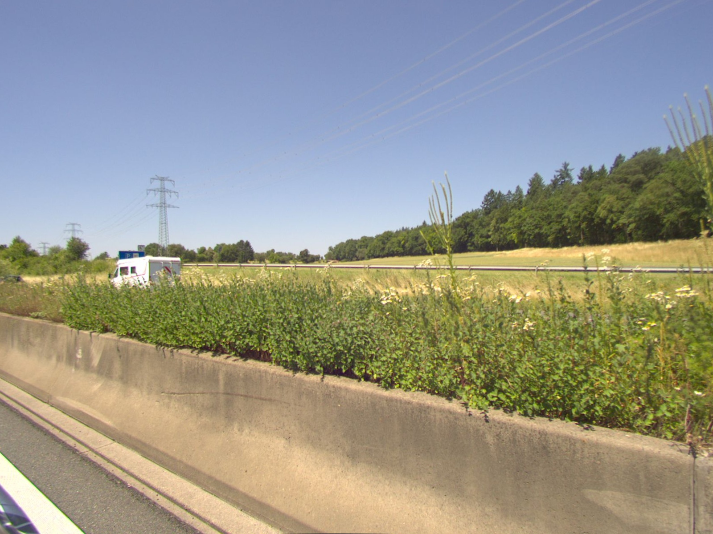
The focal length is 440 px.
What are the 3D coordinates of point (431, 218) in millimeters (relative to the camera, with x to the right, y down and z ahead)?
(528, -329, 3140)

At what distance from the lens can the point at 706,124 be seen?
2.58 m

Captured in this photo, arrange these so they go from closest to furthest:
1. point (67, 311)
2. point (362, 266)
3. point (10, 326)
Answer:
point (67, 311)
point (10, 326)
point (362, 266)

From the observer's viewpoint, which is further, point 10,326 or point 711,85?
point 10,326

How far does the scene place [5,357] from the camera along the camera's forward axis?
6.47 metres

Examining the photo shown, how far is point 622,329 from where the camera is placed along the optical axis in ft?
9.03

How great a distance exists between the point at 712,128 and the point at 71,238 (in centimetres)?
7905

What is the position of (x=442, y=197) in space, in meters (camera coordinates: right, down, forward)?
(0.59, -0.46, 3.05)

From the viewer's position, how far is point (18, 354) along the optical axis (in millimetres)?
6197

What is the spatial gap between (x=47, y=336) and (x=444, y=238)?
5.29 m

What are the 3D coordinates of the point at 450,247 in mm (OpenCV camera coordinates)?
(642, -129, 3078)

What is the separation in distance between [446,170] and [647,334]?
1.62m

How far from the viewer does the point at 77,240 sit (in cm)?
6722

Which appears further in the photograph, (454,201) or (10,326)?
(10,326)

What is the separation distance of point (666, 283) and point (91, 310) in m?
23.4

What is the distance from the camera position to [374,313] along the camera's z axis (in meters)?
4.05

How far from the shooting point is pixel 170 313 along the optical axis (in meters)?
4.06

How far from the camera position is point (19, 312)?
6.68 m

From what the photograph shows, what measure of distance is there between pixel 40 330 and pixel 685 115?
703cm

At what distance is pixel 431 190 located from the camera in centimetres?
302

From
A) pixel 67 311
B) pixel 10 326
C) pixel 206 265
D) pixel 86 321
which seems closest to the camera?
pixel 86 321

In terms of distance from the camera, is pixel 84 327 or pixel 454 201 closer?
pixel 454 201

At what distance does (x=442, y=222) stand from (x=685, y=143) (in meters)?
1.41
